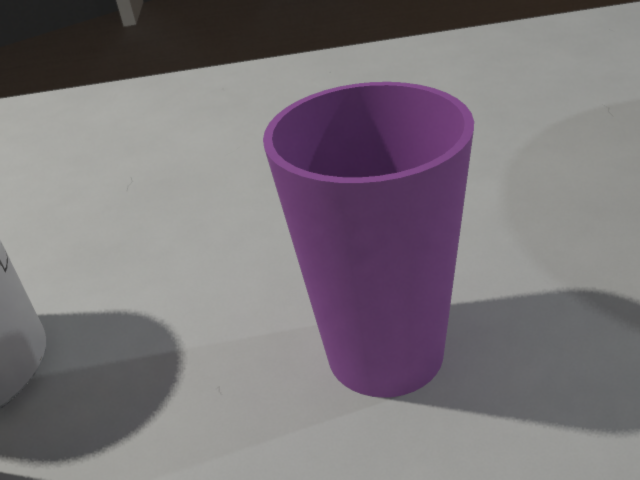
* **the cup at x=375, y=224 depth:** 20.6cm
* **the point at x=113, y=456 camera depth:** 25.8cm
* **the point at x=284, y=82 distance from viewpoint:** 51.6cm
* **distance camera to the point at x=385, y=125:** 25.4cm
